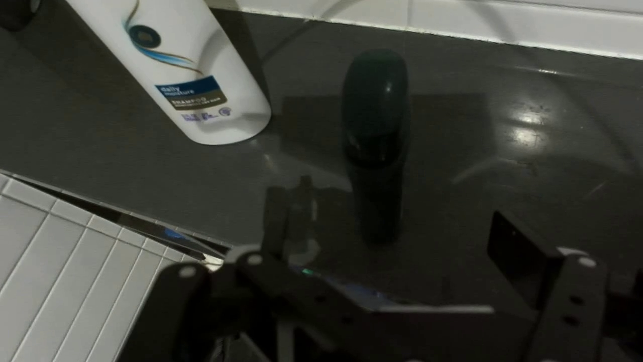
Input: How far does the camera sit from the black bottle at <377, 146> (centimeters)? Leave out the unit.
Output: 12.9
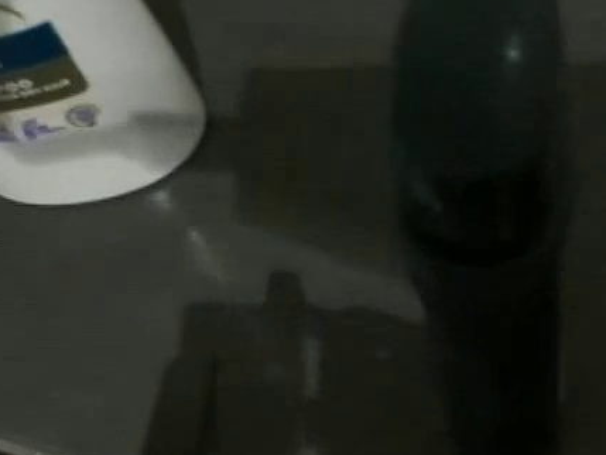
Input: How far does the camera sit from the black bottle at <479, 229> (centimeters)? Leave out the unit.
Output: 14.1
